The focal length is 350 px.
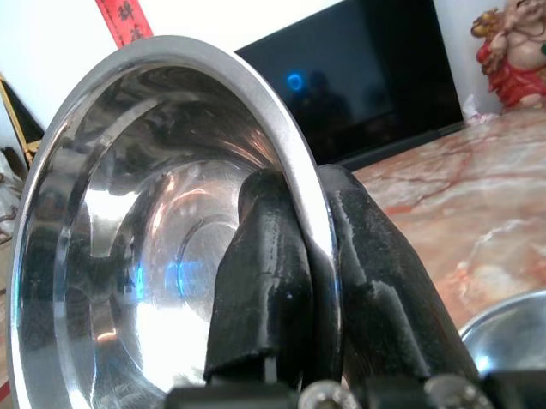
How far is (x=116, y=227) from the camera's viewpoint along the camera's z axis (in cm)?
15.3

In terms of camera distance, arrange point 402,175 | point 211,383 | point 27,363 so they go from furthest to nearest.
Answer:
point 402,175, point 27,363, point 211,383

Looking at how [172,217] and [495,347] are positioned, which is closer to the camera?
[172,217]

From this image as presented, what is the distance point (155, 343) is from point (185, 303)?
2.2 cm

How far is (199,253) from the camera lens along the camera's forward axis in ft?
0.461

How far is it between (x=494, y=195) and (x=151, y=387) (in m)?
0.520

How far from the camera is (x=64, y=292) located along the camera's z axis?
0.493 feet

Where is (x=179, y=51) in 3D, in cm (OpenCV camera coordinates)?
(-2.4, -3.9, 8.8)

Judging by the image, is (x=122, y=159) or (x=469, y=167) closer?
(x=122, y=159)

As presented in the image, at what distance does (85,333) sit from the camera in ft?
0.486

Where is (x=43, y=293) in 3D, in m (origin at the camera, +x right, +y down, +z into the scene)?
(-0.098, 0.038, 0.146)

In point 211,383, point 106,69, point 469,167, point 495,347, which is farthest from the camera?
point 469,167

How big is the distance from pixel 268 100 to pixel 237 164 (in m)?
0.056

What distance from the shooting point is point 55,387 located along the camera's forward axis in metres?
0.136

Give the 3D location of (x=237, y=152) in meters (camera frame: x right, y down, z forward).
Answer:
(-0.013, -0.019, 0.123)

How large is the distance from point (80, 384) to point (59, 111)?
0.108m

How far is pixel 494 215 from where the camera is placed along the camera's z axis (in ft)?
1.451

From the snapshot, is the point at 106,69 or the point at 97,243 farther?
the point at 97,243

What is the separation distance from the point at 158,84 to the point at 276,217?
0.076m

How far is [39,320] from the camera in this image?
0.469ft

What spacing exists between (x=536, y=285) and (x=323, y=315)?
34.0 cm

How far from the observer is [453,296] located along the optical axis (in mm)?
336

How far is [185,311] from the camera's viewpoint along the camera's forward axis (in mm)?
142
